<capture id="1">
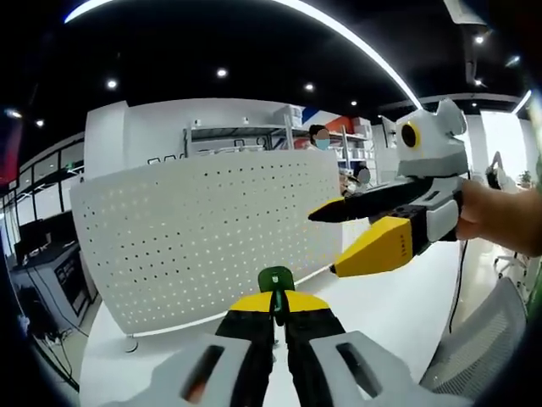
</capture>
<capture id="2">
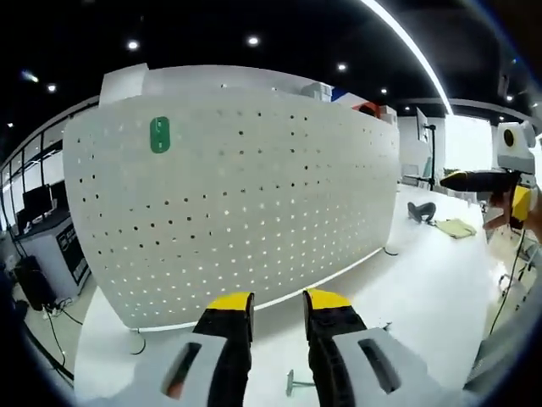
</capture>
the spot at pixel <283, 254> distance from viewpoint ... 11.7 in
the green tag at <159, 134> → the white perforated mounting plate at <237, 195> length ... 5.1 in
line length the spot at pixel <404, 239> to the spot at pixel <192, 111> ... 27.7 in
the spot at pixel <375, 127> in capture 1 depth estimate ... 182.6 in
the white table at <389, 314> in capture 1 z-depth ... 11.3 in
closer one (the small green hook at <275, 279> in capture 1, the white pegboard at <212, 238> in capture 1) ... the small green hook
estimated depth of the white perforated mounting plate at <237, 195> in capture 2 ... 9.2 in
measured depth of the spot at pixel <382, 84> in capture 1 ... 110.1 in
